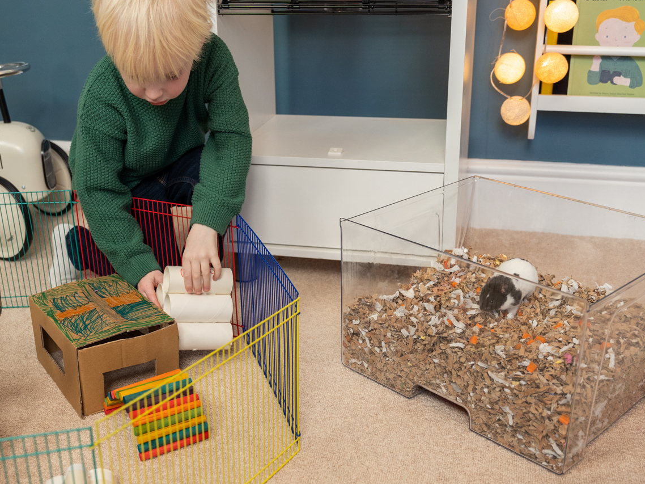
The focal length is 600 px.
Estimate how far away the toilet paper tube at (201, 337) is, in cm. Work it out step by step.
Opposite edges: (178, 335), (232, 335)
Real size ≈ 9.3 cm
Size in the image = 232 - 178 = 54 px
Depth = focal length · real size / size in the image = 600 · 9.3 / 54 = 103.3 cm
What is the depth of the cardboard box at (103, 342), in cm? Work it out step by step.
Opposite edges: (54, 381), (172, 318)
Real size ≈ 21.4 cm
Size in the image = √((172 - 54)² + (381 - 318)²) = 134 px
Depth = focal length · real size / size in the image = 600 · 21.4 / 134 = 95.8 cm
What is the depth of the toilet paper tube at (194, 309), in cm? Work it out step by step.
Opposite edges: (163, 307), (232, 307)
Real size ≈ 12.0 cm
Size in the image = 232 - 163 = 69 px
Depth = focal length · real size / size in the image = 600 · 12.0 / 69 = 104.3 cm
